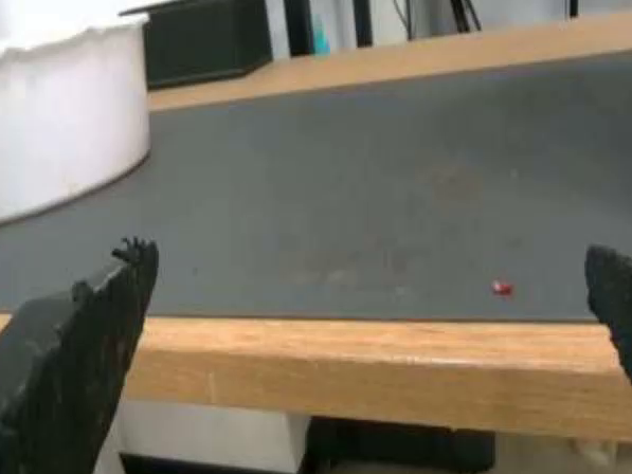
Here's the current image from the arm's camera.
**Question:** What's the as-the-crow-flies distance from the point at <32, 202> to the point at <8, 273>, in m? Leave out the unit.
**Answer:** 0.075

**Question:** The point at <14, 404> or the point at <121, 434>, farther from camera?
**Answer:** point at <121, 434>

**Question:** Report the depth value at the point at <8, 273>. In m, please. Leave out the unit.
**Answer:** 0.357

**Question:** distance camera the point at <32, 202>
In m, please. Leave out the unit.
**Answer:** 0.418

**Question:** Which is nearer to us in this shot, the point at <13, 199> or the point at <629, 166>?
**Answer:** point at <629, 166>

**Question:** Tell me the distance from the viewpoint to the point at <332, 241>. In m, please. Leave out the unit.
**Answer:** 0.311

